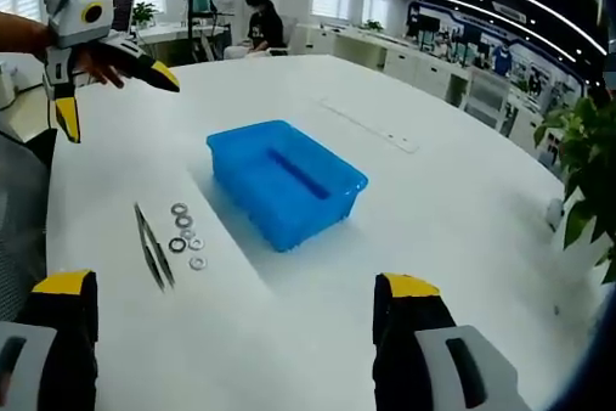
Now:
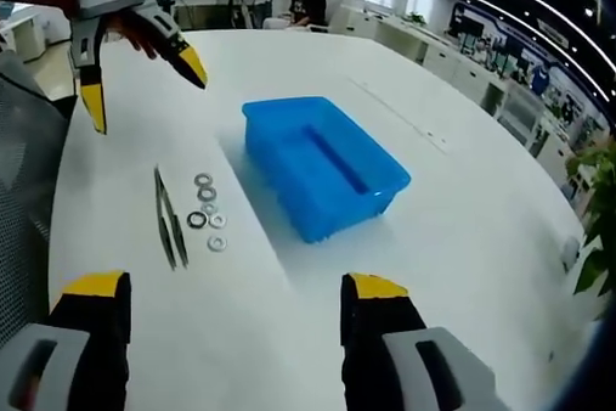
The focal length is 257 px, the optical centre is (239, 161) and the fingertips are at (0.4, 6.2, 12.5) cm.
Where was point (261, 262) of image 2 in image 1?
[239, 274]
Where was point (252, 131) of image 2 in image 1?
[218, 161]
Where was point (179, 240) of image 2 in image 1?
[164, 264]
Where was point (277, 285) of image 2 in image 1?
[256, 293]
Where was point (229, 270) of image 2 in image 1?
[211, 285]
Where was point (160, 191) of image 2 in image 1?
[142, 224]
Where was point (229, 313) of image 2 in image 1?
[216, 322]
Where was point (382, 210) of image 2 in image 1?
[347, 214]
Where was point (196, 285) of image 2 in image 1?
[183, 302]
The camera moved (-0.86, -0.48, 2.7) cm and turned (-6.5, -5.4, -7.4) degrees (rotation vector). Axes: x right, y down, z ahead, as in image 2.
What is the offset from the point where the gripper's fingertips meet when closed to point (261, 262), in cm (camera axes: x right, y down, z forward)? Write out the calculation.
Same point in image 1: (239, 274)
Lens distortion: too large to triangulate
Depth by eye: about 20.0 cm
Right of the camera: about 1.9 cm
Down from the camera: about 8.3 cm
From the fingertips = (right, down, depth) - fingertips = (1.9, 8.3, 20.0) - (0.4, 6.2, 12.5) = (1.5, 2.1, 7.5) cm
Between the fingers? no
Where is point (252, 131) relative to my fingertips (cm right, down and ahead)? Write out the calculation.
Same point in image 1: (218, 161)
Lens distortion: small
With the camera's turn undone = (218, 161) rotated by (6.5, 5.4, 7.4) degrees = (244, 131)
Parallax in x = 244 - 252 = -8 px, too small to triangulate
Depth by eye: about 28.3 cm
Right of the camera = (x - centre x) * depth / focal length = (252 - 239) * 28.3 / 257 = 1.4 cm
Down from the camera = (y - centre y) * depth / focal length = (131 - 161) * 28.3 / 257 = -3.3 cm
From the fingertips = (right, down, depth) - fingertips = (1.4, -3.3, 28.3) - (0.4, 6.2, 12.5) = (1.0, -9.5, 15.8) cm
Between the fingers? no
